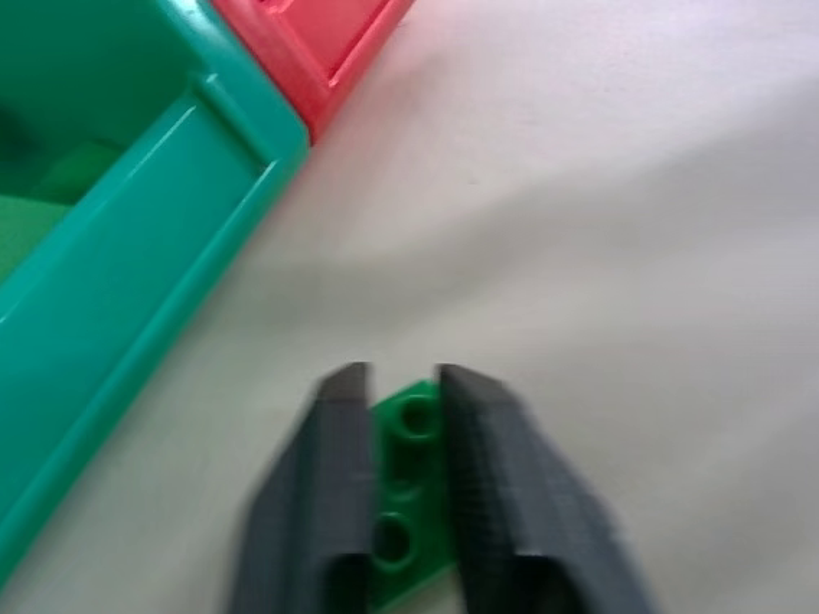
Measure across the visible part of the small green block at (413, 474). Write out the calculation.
Real span: about 3.3 cm
Edge pixels: (412, 592), (415, 383)
Span in the image = sqrt((415 - 412)^2 + (592 - 383)^2) = 209 px
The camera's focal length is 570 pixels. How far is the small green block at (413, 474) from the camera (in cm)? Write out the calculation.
Depth = focal length * real span / span in the image = 570 * 3.3 / 209 = 9.0 cm
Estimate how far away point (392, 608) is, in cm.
8.4
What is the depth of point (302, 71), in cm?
11.8
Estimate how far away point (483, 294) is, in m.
0.125
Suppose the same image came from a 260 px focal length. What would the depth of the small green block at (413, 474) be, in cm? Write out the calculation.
Depth = focal length * real span / span in the image = 260 * 3.3 / 209 = 4.1 cm
